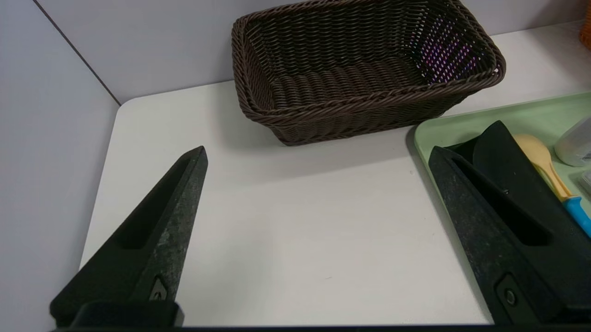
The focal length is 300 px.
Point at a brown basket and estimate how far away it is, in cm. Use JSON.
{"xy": [356, 67], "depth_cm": 46.6}
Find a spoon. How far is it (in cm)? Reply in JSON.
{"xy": [534, 149], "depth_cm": 34.3}
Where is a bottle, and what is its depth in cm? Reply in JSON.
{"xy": [573, 145], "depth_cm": 32.5}
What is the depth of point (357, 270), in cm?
31.2
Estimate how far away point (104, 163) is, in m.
0.425
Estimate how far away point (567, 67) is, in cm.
43.7
